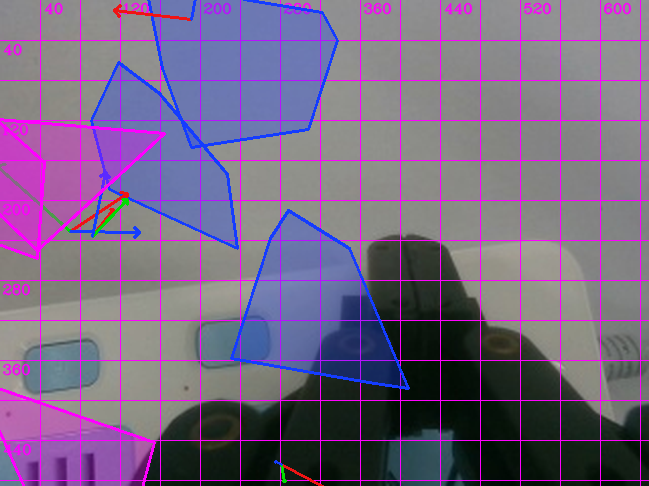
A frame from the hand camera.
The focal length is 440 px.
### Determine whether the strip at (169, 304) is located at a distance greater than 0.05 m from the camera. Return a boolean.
true

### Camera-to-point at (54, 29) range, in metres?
The point at (54, 29) sits about 0.163 m away.

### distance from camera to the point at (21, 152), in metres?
Depth: 0.156 m.

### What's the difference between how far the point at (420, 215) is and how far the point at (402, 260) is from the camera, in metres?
0.055 m, approximately.

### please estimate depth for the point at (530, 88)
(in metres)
About 0.150 m from the camera.

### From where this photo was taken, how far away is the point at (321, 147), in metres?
Roughly 0.151 m.

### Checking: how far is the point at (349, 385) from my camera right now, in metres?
The point at (349, 385) sits about 0.061 m away.

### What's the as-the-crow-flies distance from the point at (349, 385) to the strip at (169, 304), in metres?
About 0.069 m, straight-line.

